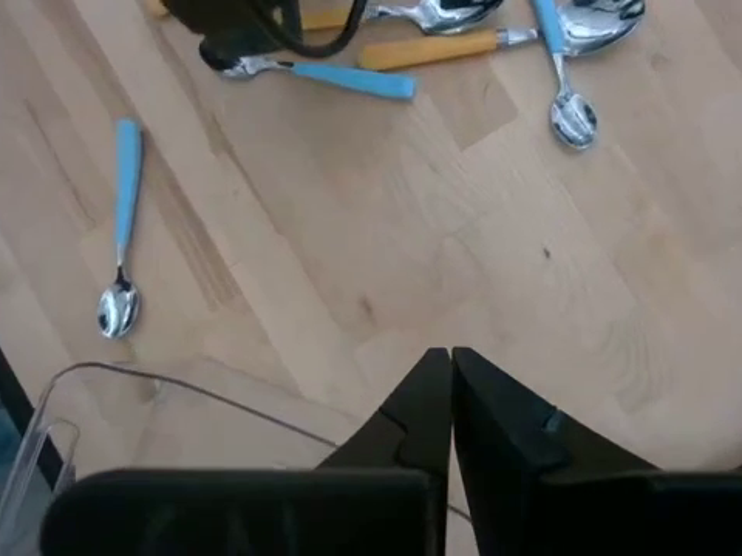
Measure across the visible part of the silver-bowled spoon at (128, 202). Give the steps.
True span ≈ 15.6 cm
Edges: (115, 336), (137, 124)
Apparent span = √((137 - 115)² + (336 - 124)²) = 213 px
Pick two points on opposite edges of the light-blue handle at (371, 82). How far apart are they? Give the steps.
True span ≈ 8.8 cm
Edges: (295, 72), (414, 89)
Apparent span = √((414 - 295)² + (89 - 72)²) = 120 px
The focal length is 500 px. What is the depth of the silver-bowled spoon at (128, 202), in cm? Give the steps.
Distance from the camera = focal length × true span / apparent span = 500 × 15.6 / 213 = 36.6 cm
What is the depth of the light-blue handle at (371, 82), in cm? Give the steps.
Distance from the camera = focal length × true span / apparent span = 500 × 8.8 / 120 = 36.7 cm
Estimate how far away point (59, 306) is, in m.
0.374
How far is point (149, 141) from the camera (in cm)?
36.8
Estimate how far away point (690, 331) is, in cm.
33.9
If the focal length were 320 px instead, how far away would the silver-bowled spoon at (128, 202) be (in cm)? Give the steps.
Distance from the camera = focal length × true span / apparent span = 320 × 15.6 / 213 = 23.4 cm
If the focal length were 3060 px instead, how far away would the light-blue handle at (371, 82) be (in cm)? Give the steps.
Distance from the camera = focal length × true span / apparent span = 3060 × 8.8 / 120 = 224.4 cm
